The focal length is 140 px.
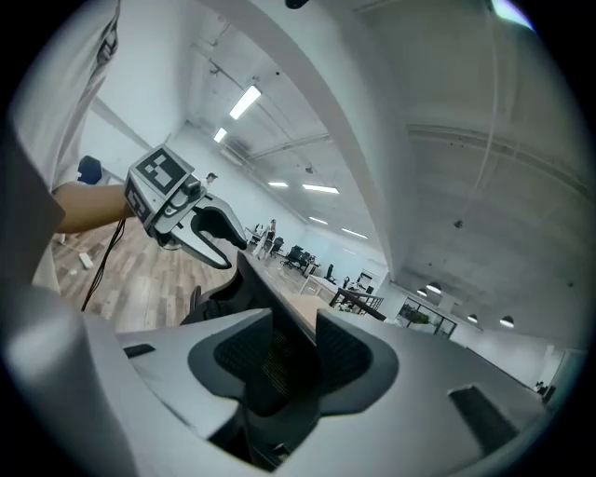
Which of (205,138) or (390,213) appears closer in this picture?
(390,213)

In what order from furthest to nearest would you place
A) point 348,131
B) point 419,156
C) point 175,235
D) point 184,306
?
1. point 419,156
2. point 184,306
3. point 348,131
4. point 175,235

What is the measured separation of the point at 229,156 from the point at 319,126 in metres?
3.791

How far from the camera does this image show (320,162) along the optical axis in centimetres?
350.4

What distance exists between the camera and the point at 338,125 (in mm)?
832

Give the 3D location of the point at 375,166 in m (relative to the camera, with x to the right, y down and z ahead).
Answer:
(0.744, -0.661, 1.155)

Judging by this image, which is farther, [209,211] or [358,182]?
[358,182]

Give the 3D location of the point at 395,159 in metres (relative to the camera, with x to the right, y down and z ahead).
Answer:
(1.179, -0.917, 1.369)

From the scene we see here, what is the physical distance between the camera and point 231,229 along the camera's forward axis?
0.809ft

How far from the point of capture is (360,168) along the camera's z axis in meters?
1.139

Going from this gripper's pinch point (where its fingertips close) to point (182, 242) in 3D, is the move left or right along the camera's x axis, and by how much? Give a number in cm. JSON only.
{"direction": "left", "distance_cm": 17.2}

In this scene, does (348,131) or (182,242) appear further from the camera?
(348,131)

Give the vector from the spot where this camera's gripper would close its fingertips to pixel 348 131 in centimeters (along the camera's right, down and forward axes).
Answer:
(37.6, -80.3, 73.7)

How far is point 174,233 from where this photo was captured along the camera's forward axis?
0.179 m

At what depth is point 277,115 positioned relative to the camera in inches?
92.16

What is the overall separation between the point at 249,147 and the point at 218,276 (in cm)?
429.5

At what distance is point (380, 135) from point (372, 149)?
0.222 meters

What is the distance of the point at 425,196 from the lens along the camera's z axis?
221.3 cm

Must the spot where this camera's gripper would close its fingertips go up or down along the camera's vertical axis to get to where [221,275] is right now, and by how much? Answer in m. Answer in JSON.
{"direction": "down", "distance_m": 0.659}

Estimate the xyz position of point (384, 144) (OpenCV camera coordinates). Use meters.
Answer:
(0.869, -0.913, 1.132)

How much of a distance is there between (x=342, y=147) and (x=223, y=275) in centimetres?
262.0

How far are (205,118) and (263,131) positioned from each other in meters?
2.263

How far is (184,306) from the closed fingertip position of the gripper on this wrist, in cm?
172.9

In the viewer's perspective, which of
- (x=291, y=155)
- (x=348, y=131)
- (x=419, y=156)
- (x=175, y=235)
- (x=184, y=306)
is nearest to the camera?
(x=175, y=235)

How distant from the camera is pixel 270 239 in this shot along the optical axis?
195.57 inches

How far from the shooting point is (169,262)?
1614mm

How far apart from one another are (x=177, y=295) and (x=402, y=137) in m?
3.306
